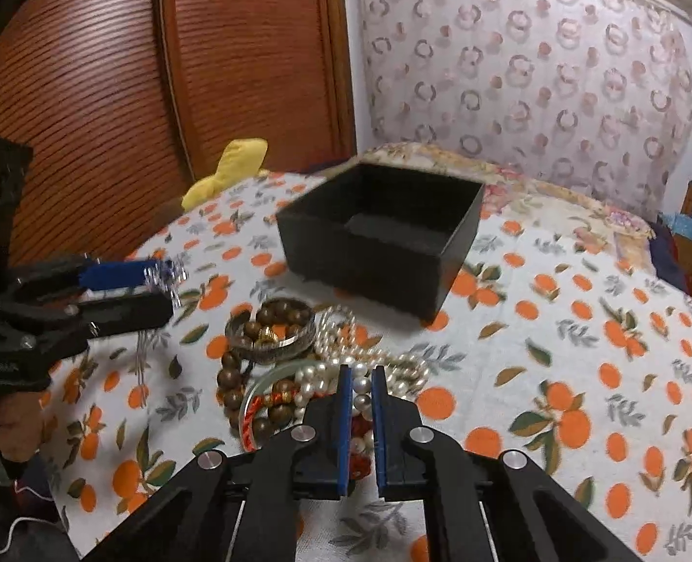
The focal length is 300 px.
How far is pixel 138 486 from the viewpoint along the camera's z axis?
0.383 feet

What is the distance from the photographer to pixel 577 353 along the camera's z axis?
0.155m

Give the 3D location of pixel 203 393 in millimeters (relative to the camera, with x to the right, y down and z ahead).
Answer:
(-94, 71, 170)

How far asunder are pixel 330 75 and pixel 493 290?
4.162ft

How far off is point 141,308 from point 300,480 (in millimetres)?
98

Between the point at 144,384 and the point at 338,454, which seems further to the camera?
the point at 144,384

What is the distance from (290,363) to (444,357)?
0.302 ft

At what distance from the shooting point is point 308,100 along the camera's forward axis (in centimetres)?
106.3

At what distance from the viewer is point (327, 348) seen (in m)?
0.183

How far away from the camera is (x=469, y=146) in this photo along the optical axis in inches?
70.67

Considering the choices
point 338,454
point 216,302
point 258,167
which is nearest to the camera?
point 338,454

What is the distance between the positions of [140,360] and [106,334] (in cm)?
12.6

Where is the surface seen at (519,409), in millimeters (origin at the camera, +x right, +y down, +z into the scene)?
(97, 71, 137)

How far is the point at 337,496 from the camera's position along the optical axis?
0.063 m

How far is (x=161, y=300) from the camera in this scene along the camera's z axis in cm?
11.6

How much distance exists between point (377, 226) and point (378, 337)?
0.138 meters

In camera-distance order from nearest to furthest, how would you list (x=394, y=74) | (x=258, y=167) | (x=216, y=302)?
(x=216, y=302) < (x=258, y=167) < (x=394, y=74)

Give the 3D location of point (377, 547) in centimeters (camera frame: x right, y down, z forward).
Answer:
(1.2, 12.0, 9.5)

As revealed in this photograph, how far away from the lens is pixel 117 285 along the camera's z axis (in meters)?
0.150

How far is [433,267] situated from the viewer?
16.5 cm

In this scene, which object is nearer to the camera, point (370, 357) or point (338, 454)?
point (338, 454)

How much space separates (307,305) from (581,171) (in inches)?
81.08

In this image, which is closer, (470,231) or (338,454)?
(338,454)
